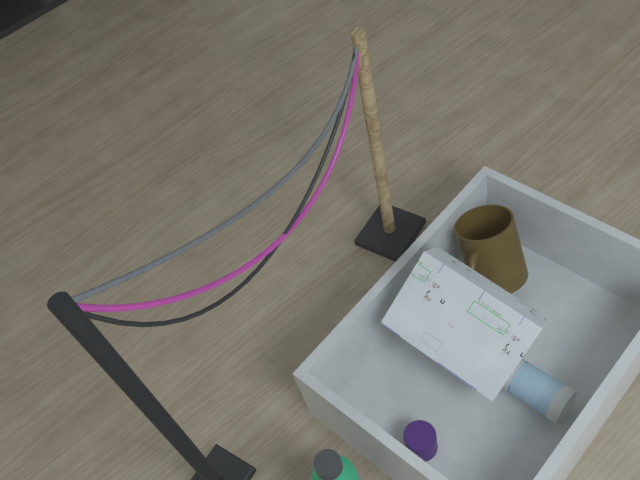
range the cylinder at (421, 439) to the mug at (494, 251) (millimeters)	259
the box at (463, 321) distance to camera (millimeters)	852
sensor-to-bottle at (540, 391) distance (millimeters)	876
